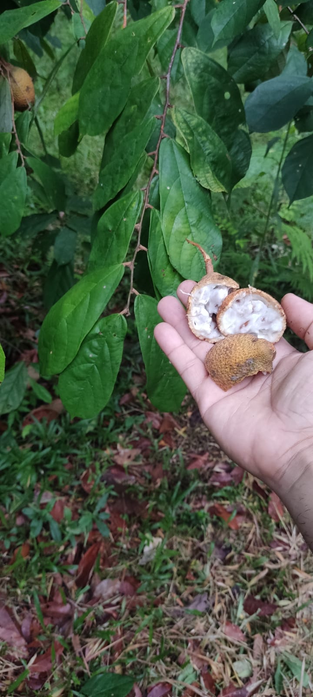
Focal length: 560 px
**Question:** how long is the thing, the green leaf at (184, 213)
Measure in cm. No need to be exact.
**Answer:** 11 centimeters.

